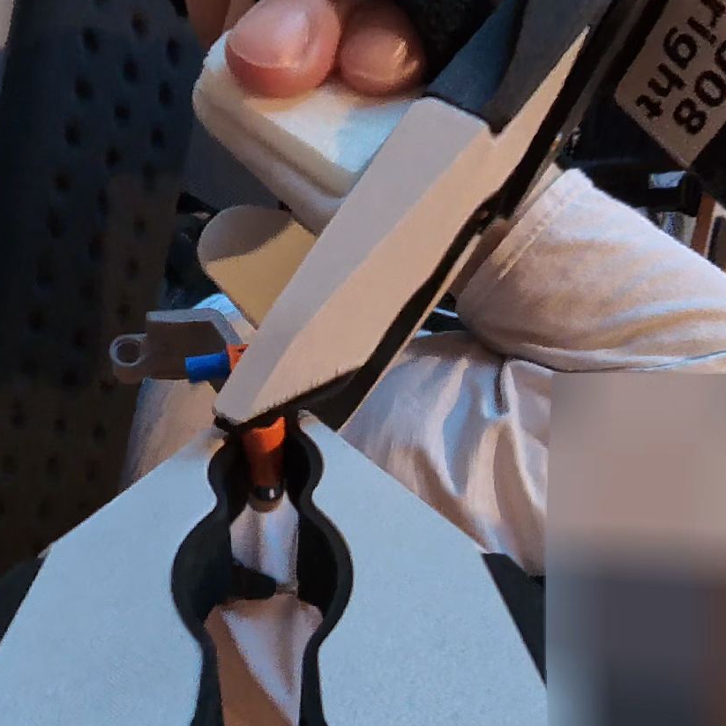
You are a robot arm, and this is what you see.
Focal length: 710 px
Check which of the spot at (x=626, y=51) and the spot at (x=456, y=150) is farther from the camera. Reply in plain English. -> The spot at (x=626, y=51) sits farther back.
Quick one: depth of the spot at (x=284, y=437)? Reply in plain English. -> It's about 12.6 centimetres away.
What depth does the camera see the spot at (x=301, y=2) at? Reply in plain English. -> Roughly 14.4 centimetres.
